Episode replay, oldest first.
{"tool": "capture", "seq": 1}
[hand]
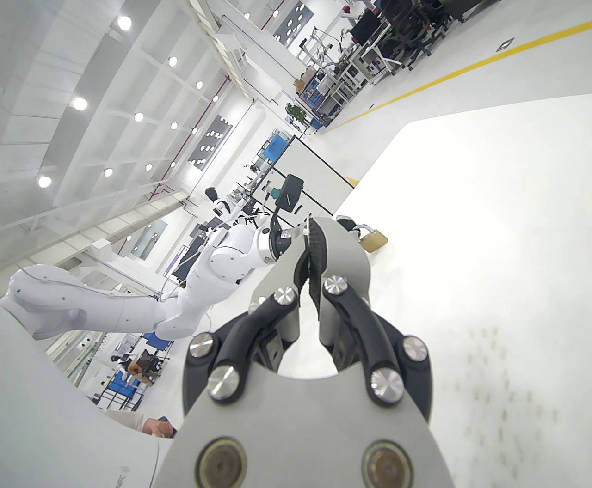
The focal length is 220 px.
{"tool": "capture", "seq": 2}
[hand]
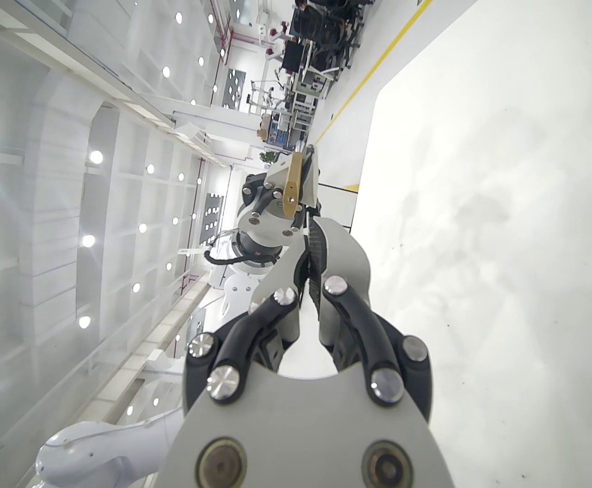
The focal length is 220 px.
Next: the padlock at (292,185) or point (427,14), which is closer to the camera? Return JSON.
{"answer": "padlock at (292,185)"}
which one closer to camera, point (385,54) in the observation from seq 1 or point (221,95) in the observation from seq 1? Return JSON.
{"answer": "point (385,54) in the observation from seq 1"}
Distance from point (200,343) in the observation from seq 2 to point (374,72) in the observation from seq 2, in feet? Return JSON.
{"answer_ft": 10.3}
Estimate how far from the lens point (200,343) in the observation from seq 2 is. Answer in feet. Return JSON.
{"answer_ft": 0.2}
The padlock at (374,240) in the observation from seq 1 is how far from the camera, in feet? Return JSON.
{"answer_ft": 1.3}
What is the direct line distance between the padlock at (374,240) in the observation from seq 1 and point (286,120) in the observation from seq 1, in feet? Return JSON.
{"answer_ft": 20.3}
